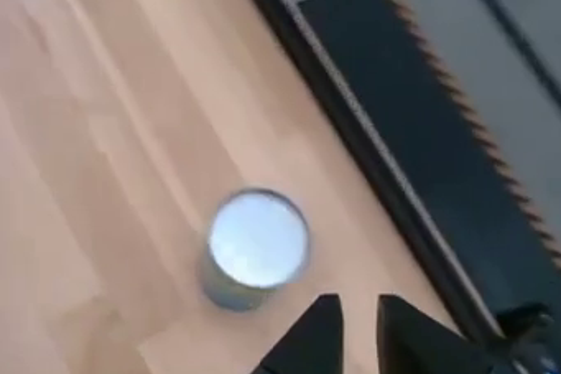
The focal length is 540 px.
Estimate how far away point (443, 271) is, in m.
0.48
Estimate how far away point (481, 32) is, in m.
1.64
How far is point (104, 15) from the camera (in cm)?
47.3
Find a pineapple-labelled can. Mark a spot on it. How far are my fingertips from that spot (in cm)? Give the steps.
Where the fingertips would meet: at (364, 328), depth ≈ 10.9 cm
Pineapple-labelled can: at (255, 256), depth ≈ 34.8 cm
Forward = object depth − fingertip depth = 34.8 − 10.9 = 23.9 cm
Right of the fingertips ≈ -4.8 cm
Down from the fingertips ≈ -0.6 cm
Distance = √(forward² + right² + down²) = √(23.9² + (-4.8)² + (-0.6)²) = 24.4 cm
